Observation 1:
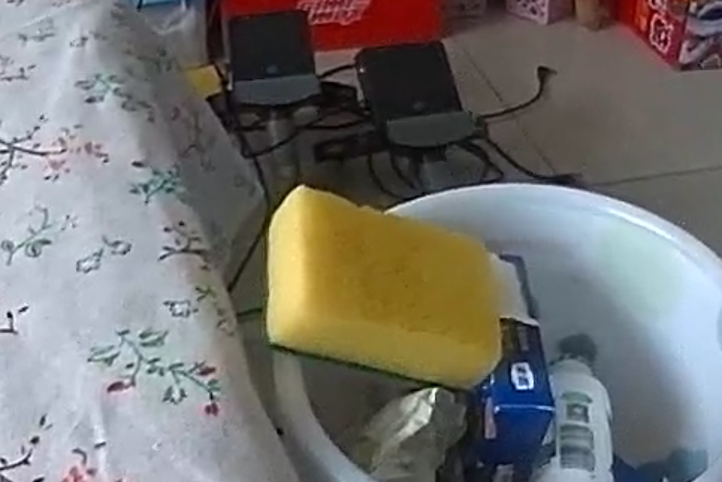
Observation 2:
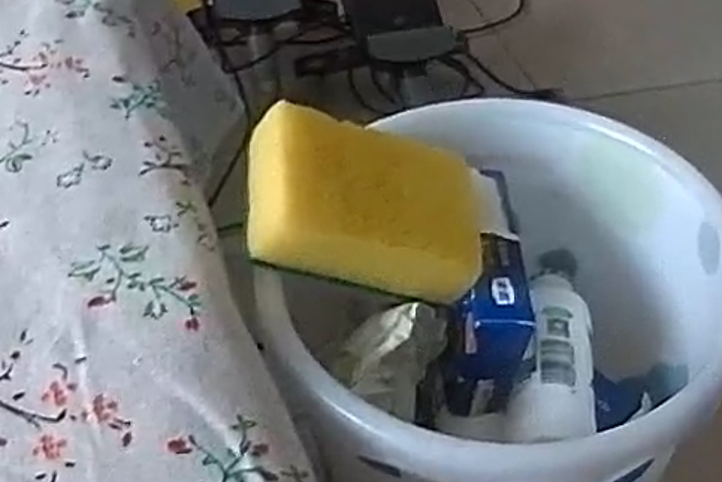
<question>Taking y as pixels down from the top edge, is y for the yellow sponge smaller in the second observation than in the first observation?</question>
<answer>yes</answer>
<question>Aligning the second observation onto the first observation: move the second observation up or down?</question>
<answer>down</answer>
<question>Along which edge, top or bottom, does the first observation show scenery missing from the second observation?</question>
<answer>top</answer>
